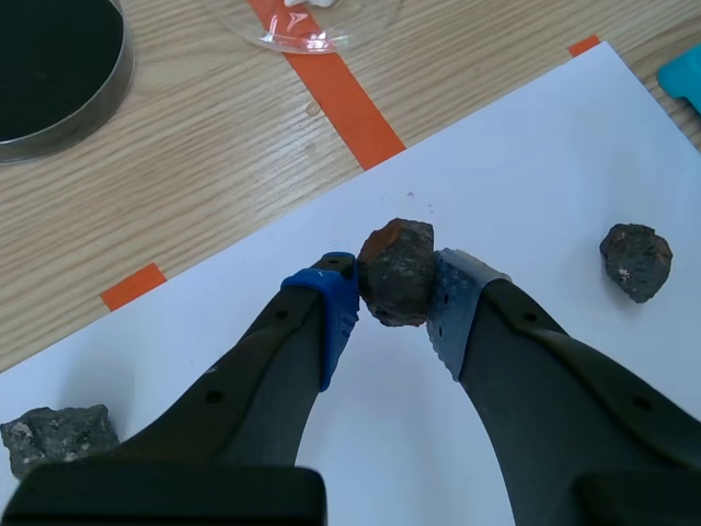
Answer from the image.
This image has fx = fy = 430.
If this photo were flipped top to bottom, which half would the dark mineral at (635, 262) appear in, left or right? right
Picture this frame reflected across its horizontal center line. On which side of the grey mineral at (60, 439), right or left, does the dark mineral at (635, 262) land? right
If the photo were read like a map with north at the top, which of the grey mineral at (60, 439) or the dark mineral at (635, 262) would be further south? the grey mineral
